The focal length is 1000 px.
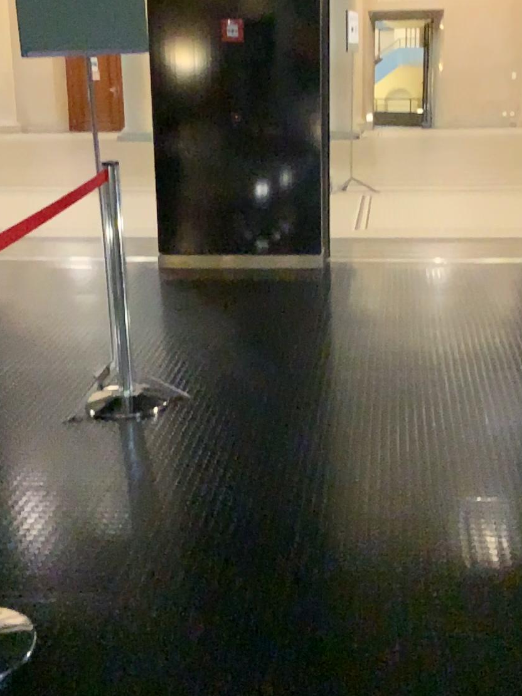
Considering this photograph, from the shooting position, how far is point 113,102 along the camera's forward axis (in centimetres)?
392

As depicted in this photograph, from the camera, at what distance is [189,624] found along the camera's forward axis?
2688 millimetres

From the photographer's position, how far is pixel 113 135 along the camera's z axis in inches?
156

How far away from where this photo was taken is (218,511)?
3.22m

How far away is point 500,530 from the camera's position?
10.2ft

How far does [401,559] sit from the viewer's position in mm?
2965

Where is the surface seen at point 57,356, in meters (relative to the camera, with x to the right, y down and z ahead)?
(-0.85, 0.04, 4.21)

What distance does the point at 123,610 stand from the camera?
9.00 feet

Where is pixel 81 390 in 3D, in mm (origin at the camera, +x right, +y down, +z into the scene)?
(-742, 171, 4160)

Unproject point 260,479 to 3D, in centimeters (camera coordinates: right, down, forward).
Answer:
(0, 44, 341)

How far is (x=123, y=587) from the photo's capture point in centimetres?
284

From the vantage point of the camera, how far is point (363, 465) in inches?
141
